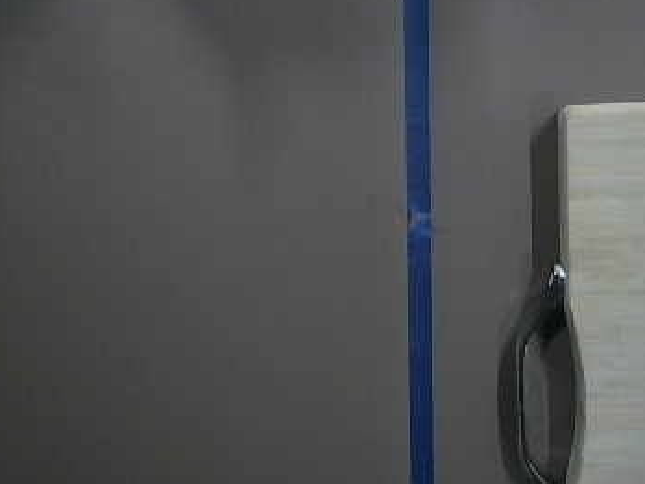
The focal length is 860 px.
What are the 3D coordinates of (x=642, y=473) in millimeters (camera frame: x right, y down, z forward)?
(128, 93, 337)

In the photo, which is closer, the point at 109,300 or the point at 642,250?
the point at 642,250

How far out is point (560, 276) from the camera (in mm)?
329

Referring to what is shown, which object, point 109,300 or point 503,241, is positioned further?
point 109,300

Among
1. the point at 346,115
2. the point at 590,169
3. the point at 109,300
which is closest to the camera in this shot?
the point at 590,169

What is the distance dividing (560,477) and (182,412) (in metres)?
0.161

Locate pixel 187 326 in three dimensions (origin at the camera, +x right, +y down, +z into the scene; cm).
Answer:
(-5.5, 3.4, 36.4)

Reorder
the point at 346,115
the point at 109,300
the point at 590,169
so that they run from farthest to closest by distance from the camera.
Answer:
the point at 109,300 → the point at 346,115 → the point at 590,169

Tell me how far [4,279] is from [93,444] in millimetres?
78

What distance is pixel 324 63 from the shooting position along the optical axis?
33.6 centimetres

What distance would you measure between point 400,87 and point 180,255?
112 millimetres

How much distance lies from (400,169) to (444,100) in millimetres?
32

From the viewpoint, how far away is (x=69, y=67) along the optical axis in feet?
1.143

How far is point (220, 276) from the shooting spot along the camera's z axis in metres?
0.358

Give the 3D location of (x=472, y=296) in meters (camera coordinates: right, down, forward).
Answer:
(0.061, 0.022, 0.347)

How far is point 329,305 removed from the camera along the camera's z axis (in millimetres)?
355

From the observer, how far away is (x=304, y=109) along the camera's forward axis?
1.118ft

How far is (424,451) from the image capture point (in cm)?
36.2

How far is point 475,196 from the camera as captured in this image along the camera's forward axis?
339mm

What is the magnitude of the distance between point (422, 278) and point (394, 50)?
0.092 metres

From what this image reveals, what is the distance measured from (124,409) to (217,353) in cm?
4.6

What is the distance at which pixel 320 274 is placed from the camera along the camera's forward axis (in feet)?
1.158
